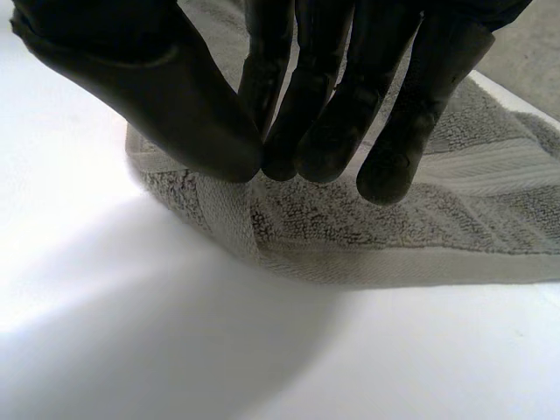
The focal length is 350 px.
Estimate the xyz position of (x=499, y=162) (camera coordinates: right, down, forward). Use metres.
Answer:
(0.152, -0.031, 0.233)

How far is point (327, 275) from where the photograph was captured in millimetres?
136

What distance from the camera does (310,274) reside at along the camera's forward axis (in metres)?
0.13

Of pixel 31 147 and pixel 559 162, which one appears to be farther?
pixel 559 162

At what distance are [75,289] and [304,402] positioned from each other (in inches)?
3.07

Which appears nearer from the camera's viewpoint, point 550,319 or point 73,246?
point 73,246

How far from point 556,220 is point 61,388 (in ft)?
0.91

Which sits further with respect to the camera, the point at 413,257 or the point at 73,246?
the point at 413,257

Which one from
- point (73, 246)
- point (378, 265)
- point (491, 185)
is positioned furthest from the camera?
point (491, 185)

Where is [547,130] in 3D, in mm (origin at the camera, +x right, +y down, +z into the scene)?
(221, -62, 279)

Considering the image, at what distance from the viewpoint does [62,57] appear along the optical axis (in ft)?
0.18

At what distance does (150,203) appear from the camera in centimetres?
13.1

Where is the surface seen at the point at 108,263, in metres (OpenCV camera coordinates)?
(-0.055, 0.019, 0.112)

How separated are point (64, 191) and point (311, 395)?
0.11m

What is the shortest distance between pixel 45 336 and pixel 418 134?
0.409ft

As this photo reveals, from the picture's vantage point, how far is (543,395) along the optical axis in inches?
5.46

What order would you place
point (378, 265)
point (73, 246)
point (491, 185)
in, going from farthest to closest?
point (491, 185)
point (378, 265)
point (73, 246)

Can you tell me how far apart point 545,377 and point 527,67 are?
63.4 cm

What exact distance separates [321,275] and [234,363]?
0.05 meters

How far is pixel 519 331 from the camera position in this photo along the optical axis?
15.7cm

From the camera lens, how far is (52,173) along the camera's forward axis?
0.417 feet

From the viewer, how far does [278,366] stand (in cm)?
10.9

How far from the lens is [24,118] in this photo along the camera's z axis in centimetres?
13.9
